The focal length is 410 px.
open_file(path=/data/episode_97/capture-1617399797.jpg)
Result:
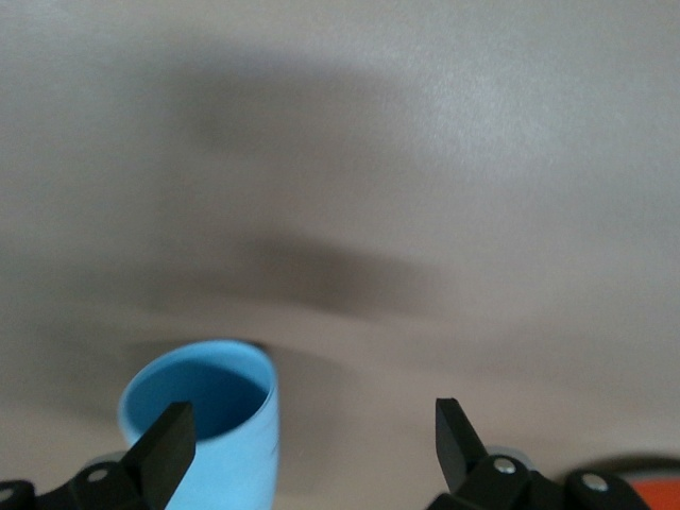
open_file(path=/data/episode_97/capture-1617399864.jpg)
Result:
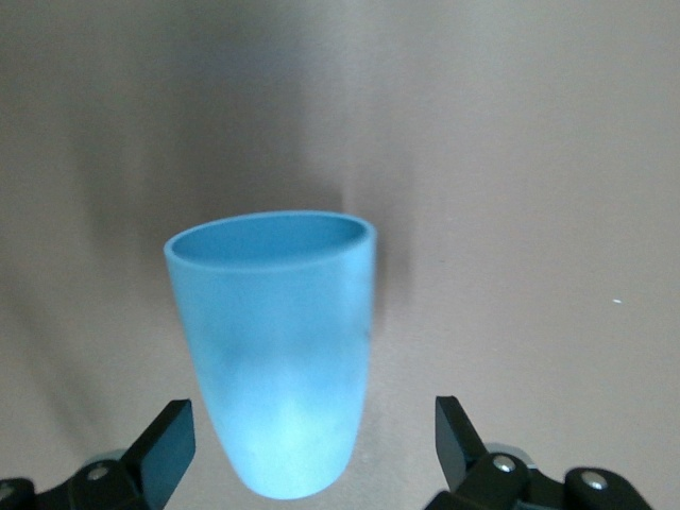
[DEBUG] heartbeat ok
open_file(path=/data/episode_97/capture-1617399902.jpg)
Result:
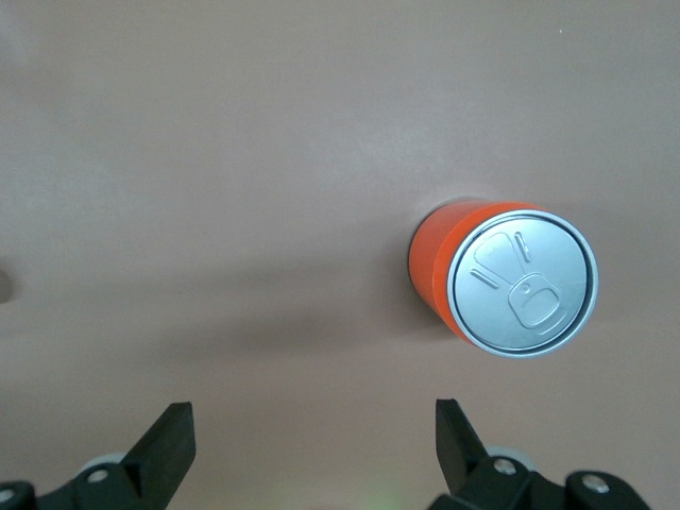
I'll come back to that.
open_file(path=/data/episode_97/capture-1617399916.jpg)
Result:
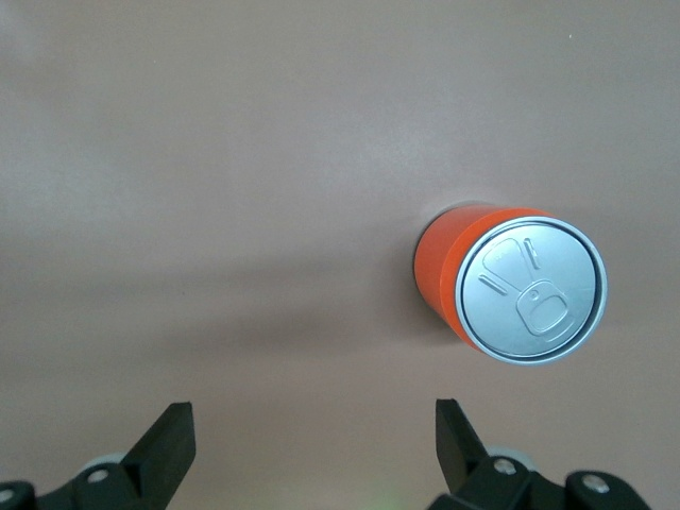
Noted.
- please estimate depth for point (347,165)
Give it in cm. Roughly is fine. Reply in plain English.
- Close to 62 centimetres.
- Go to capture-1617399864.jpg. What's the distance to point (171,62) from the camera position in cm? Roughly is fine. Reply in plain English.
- About 19 centimetres from the camera.
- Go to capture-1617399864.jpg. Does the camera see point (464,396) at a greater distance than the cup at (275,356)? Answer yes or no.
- Yes
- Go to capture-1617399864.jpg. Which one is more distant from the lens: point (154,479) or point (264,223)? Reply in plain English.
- Point (264,223) is the farther one.
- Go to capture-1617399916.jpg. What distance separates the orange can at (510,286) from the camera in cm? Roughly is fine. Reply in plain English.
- The depth is 44 centimetres.
